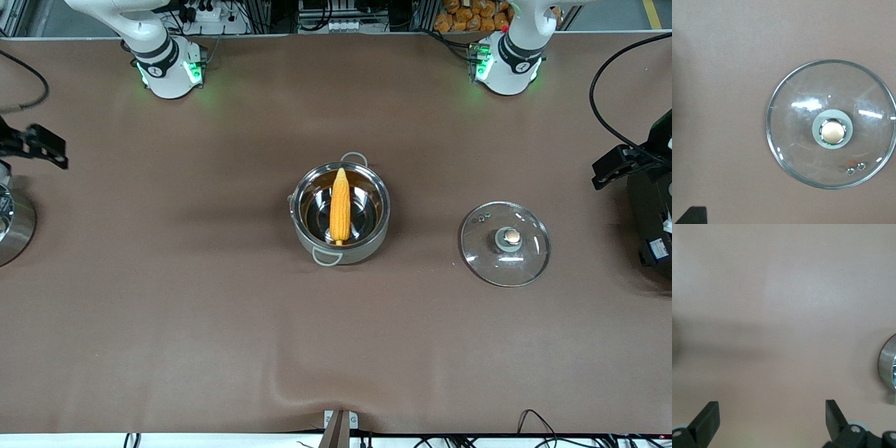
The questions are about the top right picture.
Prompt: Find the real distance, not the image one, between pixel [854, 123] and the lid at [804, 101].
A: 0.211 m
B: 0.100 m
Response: B

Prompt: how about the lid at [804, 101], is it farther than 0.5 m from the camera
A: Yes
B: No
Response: A

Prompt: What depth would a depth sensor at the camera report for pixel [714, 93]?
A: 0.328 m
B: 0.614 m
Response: B

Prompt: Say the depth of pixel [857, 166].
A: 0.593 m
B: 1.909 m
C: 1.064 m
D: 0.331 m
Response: A

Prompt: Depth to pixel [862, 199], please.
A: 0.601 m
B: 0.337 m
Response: A

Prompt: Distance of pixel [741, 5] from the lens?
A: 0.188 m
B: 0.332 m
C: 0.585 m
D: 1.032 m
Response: C

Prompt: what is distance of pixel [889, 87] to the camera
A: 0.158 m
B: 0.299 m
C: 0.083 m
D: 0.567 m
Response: D

